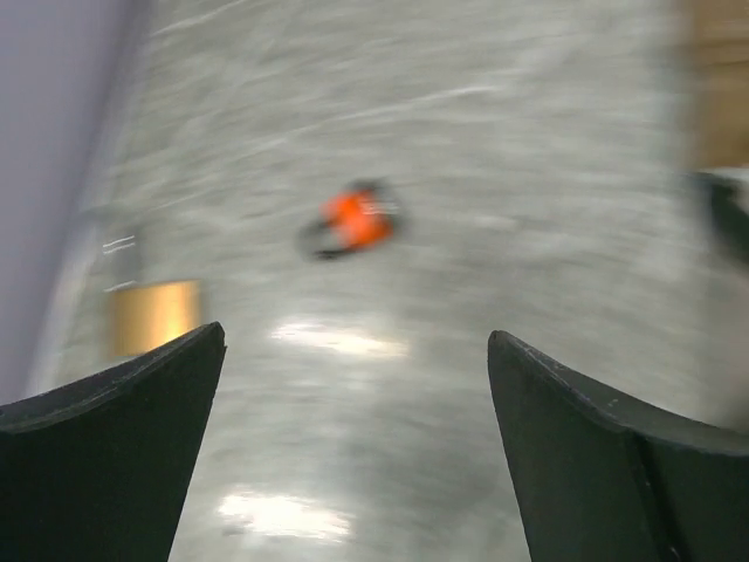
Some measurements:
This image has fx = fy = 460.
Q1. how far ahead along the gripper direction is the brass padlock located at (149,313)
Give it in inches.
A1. About 5 inches along the axis.

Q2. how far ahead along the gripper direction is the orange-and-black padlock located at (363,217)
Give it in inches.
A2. About 7 inches along the axis.

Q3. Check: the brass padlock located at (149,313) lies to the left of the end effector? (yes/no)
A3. Yes

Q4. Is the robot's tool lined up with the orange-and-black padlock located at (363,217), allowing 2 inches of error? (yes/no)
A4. No

